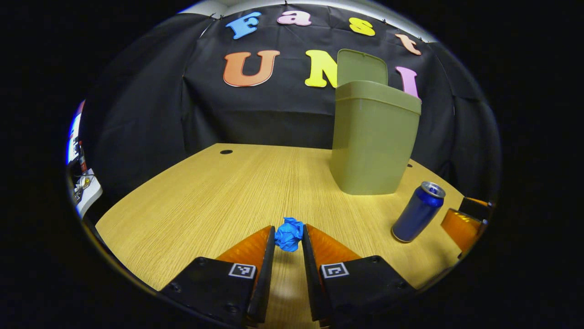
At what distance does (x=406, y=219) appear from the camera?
158 millimetres

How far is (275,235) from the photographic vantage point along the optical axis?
0.416 ft

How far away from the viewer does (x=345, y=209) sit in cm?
26.1

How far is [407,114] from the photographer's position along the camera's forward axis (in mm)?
207

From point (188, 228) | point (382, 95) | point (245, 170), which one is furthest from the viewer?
point (245, 170)

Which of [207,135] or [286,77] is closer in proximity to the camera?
[286,77]

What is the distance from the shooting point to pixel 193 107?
58.5 cm

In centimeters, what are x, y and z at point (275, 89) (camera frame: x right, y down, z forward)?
(-6.7, -41.0, 58.3)

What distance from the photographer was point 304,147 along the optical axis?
68.5 cm

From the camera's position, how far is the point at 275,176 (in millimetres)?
378

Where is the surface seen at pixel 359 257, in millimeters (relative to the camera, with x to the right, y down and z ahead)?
(48, 70, 74)

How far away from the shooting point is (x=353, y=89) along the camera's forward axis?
0.725 feet

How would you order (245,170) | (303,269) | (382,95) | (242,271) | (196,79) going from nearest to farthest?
(242,271)
(303,269)
(382,95)
(245,170)
(196,79)

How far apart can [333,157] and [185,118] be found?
29.90 inches

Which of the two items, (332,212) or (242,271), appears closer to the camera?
(242,271)

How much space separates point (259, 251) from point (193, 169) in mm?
402

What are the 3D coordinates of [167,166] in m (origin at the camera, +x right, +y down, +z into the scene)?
(-0.662, -0.013, 0.582)

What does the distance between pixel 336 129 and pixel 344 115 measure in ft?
0.29

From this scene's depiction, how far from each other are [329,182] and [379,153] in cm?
15.2

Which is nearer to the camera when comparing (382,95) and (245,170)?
(382,95)

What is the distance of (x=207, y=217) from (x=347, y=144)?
0.31 m

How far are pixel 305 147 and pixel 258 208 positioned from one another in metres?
0.49

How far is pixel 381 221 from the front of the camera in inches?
8.65
